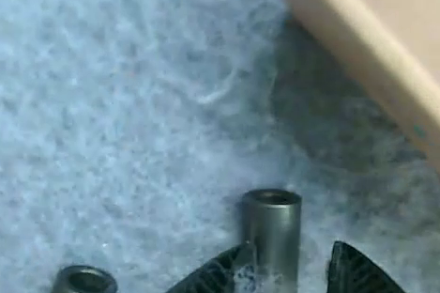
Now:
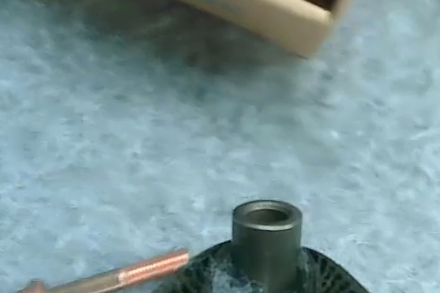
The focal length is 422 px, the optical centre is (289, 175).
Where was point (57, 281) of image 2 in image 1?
out of view
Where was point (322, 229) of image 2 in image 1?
out of view
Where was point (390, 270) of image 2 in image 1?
out of view
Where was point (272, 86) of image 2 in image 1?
out of view
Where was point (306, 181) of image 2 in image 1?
out of view
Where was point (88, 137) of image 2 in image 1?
out of view
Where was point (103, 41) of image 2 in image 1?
[364, 225]
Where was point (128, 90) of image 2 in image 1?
out of view
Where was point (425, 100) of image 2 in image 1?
out of view
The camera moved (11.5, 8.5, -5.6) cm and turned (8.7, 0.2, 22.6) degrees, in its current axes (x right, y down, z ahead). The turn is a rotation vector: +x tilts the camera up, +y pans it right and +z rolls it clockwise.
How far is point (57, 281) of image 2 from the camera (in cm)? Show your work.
Same point in image 1: out of view, so can't triangulate
Depth by eye: about 19.2 cm
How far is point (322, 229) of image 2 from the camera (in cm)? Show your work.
Same point in image 1: out of view, so can't triangulate
Depth by eye: about 19.7 cm
